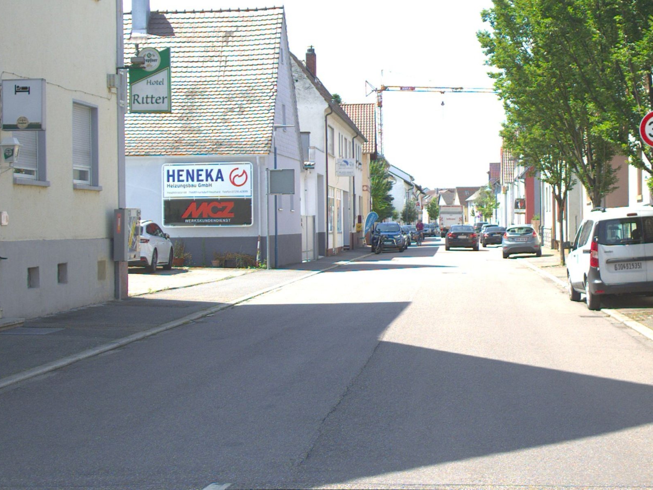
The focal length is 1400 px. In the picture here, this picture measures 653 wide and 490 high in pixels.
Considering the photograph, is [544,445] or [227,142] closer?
[544,445]

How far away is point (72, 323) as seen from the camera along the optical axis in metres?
21.8

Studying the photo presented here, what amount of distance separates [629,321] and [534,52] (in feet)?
46.9

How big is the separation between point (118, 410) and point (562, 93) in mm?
24507

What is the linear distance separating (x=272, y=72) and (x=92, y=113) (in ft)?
77.3

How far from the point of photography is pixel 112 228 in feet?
88.0

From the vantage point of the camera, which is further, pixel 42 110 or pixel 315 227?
pixel 315 227

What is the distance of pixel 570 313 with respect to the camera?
2372 centimetres

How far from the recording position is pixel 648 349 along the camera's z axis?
1708cm

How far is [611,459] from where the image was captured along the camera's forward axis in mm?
9285

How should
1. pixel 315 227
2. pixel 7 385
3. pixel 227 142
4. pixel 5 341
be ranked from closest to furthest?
pixel 7 385 → pixel 5 341 → pixel 227 142 → pixel 315 227

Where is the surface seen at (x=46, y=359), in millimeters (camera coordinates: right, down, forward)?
(-3262, 1323, 16278)

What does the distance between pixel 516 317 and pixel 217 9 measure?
103 ft

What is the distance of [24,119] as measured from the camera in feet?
69.8

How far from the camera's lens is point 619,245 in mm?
24628

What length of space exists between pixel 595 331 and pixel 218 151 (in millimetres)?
28615

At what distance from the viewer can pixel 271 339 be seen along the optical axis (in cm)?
1912

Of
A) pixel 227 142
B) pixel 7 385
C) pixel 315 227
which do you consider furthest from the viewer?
pixel 315 227

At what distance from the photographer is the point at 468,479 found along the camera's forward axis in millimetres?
8516

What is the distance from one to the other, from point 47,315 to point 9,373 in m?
8.09

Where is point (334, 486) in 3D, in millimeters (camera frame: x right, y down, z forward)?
(47, 1427, 8315)

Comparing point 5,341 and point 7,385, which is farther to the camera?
point 5,341

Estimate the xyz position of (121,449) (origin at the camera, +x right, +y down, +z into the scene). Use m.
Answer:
(-1.44, 1.43, 9.85)
